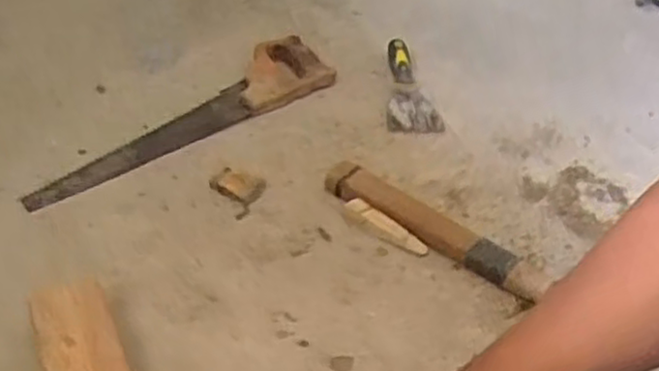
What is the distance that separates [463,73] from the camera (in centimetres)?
106.0

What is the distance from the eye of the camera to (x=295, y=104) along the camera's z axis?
37.01 inches

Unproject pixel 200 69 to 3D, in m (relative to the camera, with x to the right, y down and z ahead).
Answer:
(-0.176, -0.159, 1.012)

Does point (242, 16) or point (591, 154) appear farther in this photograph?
point (242, 16)

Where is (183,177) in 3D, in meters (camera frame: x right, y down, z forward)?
(-0.160, -0.009, 0.812)

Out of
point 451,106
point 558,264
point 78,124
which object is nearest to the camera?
point 558,264

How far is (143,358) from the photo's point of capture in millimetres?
617

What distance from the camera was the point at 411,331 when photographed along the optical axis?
2.207 ft

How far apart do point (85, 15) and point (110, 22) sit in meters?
0.041

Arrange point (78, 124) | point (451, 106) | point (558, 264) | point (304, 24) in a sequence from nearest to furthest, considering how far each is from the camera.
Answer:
1. point (558, 264)
2. point (78, 124)
3. point (451, 106)
4. point (304, 24)

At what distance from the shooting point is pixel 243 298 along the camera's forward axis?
68.3 centimetres

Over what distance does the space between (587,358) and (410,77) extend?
2.127 feet

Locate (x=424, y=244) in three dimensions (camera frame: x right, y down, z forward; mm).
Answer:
(95, 59, 745)

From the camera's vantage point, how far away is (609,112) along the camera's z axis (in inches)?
39.11

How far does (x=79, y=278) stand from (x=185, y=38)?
45.6 cm

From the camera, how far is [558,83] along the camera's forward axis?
1050 millimetres

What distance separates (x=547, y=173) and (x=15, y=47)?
70.0 centimetres

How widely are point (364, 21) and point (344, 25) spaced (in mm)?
38

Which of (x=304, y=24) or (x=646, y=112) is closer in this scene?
(x=646, y=112)

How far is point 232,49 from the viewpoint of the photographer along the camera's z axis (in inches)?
41.99

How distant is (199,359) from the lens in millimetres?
630

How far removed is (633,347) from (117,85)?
2.371ft
